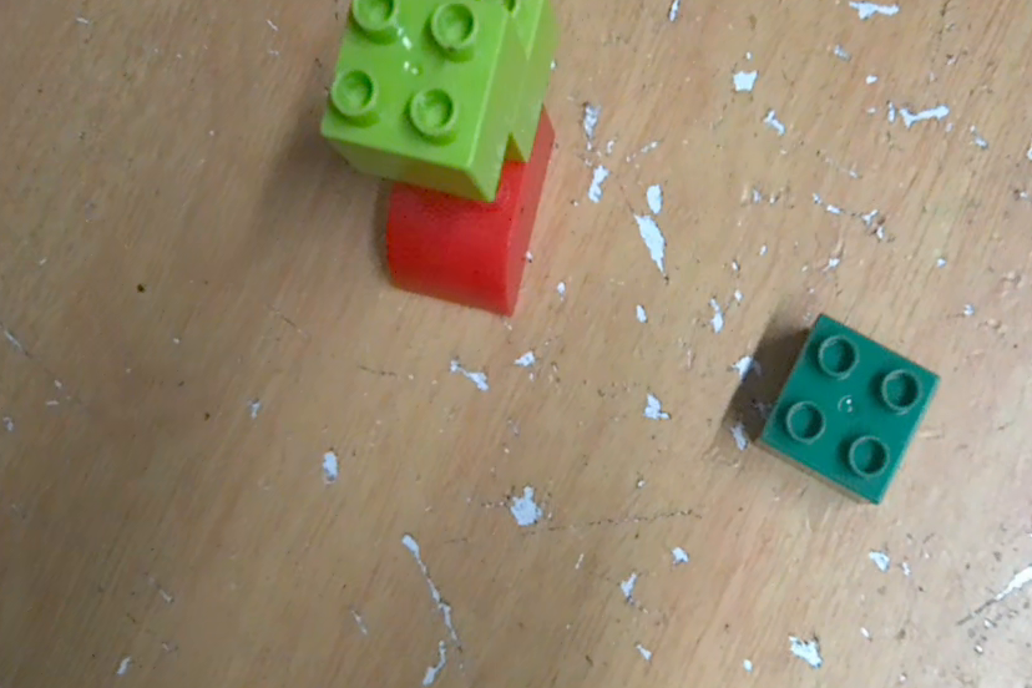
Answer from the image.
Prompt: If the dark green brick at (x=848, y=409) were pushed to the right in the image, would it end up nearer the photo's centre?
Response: No

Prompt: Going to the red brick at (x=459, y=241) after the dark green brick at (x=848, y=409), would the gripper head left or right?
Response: Left

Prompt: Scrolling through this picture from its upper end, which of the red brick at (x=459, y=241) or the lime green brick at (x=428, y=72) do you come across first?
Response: The lime green brick

